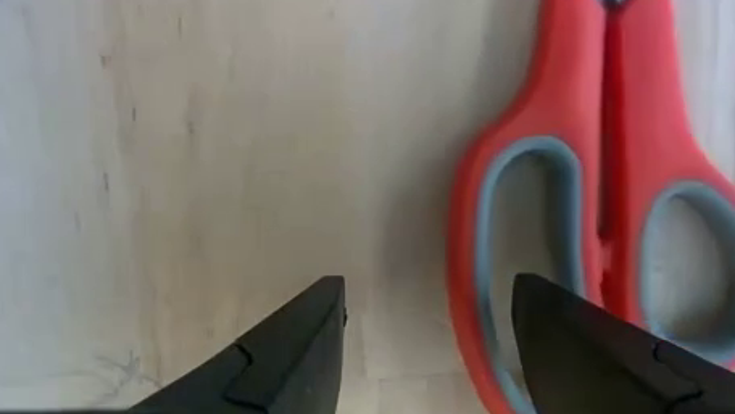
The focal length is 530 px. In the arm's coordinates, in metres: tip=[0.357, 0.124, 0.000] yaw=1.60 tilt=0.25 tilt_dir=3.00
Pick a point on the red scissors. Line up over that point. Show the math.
Red scissors: pixel (613, 202)
Going straight down, the gripper lands at: (440, 300)
Gap right in the picture ≈ 0.038 m
Gap up in the picture ≈ 0.020 m
Picture right, in the arm's axes = (cos(yaw), sin(yaw)) = (cos(1.60), sin(1.60)) = (-0.029, 1.000)
Picture up, in the arm's axes = (-sin(yaw), cos(yaw)) = (-1.000, -0.029)
Move = gap right × picture right + gap up × picture up = 0.038 × (-0.029, 1.000) + 0.020 × (-1.000, -0.029) = (-0.021, 0.037) m
New position = tip + move = (0.357, 0.124) + (-0.021, 0.037) = (0.336, 0.161) m
Length of the move = √((-0.021)² + 0.037²) = 0.043 m
Lined up before the move (within 0.02 m)? 0.043 ≥ 0.02, so no
